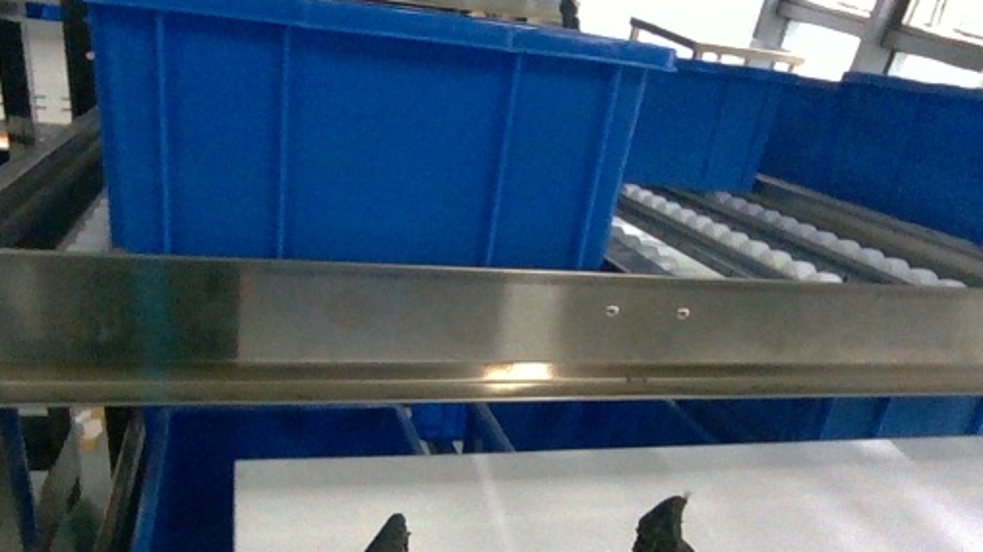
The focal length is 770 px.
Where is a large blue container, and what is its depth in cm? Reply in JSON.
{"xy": [281, 124], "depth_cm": 44.3}
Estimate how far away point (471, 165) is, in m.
0.481
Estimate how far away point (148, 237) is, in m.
0.465
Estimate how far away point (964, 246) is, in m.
0.859
